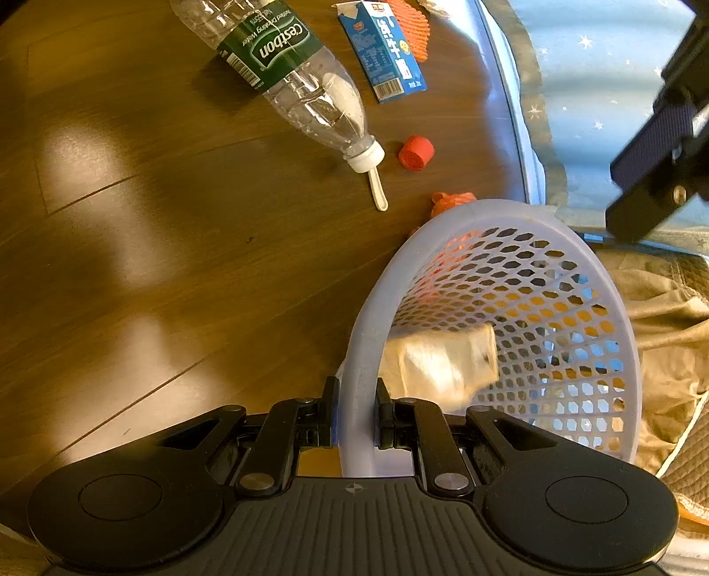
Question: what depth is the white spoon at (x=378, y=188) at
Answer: ~0.314 m.

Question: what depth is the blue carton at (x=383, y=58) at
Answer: ~0.267 m.

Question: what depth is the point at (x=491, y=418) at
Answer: ~0.079 m.

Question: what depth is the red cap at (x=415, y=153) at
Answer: ~0.320 m.

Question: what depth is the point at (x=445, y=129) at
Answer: ~0.399 m.

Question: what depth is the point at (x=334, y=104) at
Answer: ~0.210 m.

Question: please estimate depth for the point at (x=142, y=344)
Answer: ~0.185 m.

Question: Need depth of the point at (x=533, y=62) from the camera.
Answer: ~0.471 m.

